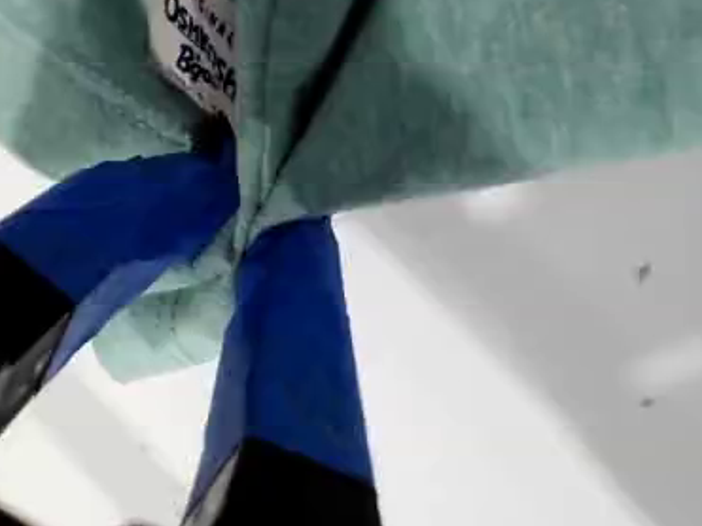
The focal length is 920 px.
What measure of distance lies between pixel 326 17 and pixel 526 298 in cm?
7.1

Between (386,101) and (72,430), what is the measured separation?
17.7cm

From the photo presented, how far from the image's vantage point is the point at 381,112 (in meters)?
0.14

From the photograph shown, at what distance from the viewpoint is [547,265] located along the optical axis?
0.17 meters

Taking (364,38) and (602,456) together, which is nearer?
(364,38)

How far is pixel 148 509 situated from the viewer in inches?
10.95

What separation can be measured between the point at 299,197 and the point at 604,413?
0.266 feet

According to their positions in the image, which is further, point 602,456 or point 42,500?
point 42,500

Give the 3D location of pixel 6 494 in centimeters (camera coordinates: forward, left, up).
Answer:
(31.3, 11.9, -8.0)

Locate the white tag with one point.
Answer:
(195, 27)

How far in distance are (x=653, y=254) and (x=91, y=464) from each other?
185mm

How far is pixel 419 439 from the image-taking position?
210 mm

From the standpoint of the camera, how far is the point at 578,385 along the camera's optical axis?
0.18m

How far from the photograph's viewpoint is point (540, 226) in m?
0.16

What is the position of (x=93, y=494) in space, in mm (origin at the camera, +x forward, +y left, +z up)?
(287, 81, -73)

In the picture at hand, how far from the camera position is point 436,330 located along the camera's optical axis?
0.622 ft

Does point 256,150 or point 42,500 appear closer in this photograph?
point 256,150

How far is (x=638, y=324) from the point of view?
16.8 centimetres
